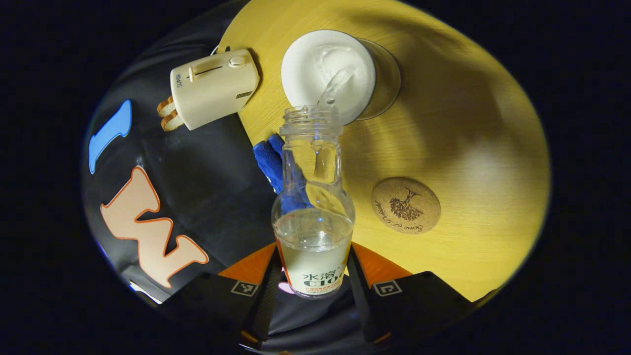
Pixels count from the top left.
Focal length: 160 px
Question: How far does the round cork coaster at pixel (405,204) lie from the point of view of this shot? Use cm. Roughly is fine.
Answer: 16 cm.

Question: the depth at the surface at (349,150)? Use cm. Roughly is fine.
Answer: 18 cm.

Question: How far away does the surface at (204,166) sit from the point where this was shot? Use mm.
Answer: 352 mm.

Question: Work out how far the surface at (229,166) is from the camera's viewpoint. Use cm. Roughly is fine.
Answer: 40 cm.

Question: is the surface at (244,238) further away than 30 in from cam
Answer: No.

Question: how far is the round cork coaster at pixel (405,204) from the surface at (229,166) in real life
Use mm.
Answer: 429 mm.

